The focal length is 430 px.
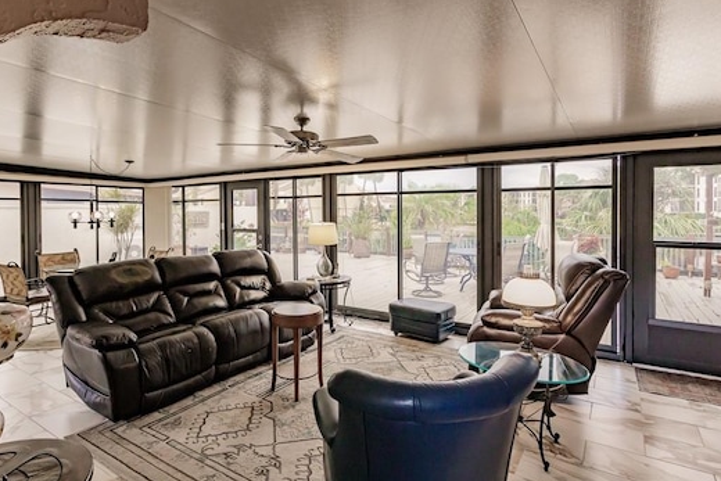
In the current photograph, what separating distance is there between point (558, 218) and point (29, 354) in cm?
626

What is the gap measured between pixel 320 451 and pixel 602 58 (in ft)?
9.64

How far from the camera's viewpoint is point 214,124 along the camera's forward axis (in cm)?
402

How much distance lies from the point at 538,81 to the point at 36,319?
734cm

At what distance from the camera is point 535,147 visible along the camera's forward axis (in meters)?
5.11

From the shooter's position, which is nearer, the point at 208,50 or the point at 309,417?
the point at 208,50

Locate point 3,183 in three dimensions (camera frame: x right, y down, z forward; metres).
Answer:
(-5.69, -0.90, 6.71)

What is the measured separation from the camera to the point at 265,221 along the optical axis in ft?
25.1

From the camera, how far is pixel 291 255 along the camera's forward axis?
7.47 metres

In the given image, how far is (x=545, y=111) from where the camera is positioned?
364 centimetres

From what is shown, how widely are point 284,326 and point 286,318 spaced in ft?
0.24

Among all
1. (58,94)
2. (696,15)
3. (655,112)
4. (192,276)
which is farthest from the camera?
(192,276)

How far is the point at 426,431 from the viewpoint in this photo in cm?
166

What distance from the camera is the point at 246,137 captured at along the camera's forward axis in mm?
4709

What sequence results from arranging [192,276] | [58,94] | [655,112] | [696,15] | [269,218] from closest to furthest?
[696,15] < [58,94] < [655,112] < [192,276] < [269,218]

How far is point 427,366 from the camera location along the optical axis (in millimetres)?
4468

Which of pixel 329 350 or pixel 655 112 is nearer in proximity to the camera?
pixel 655 112

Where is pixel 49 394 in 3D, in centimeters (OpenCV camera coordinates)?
(-272, 134, 372)

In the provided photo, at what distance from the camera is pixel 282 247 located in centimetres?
756

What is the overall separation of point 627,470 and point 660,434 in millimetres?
674

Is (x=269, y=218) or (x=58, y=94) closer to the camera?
(x=58, y=94)

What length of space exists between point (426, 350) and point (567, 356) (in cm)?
178

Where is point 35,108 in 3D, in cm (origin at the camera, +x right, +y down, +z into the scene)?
(-259, -105, 335)
